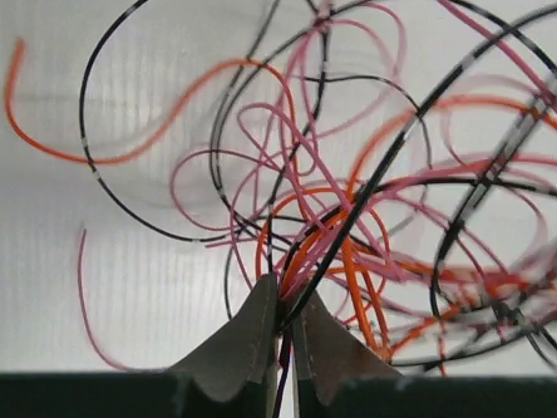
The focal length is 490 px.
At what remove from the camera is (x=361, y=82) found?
0.232 metres

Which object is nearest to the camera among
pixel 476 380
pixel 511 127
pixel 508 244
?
pixel 476 380

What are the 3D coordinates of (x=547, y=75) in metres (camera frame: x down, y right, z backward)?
(-0.076, 0.152, -0.279)

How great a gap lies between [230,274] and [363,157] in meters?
0.085

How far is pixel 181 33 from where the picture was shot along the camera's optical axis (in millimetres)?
196

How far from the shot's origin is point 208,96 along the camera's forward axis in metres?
0.205

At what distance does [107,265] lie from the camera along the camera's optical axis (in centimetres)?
20.3

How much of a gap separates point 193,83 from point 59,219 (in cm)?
7.6

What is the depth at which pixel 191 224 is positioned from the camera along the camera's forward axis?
214 mm

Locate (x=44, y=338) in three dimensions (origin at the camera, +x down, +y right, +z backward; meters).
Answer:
(0.053, -0.097, -0.200)

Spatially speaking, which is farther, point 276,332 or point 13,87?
point 13,87

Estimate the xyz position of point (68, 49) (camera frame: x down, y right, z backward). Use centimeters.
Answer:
(-5.8, -7.8, -18.1)

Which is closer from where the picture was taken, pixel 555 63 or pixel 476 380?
pixel 476 380

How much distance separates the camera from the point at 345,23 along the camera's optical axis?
0.731ft

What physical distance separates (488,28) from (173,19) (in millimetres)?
164

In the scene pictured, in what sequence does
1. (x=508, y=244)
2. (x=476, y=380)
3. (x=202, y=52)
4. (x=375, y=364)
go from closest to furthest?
(x=476, y=380)
(x=375, y=364)
(x=202, y=52)
(x=508, y=244)

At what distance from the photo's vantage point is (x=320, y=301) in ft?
0.377

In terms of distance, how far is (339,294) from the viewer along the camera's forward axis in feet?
0.836

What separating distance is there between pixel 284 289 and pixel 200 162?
97 mm

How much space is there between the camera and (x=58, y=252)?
7.64 inches

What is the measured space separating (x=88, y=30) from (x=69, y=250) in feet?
0.277

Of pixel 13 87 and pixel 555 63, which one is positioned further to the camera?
pixel 555 63

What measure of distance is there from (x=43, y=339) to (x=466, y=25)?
247 millimetres
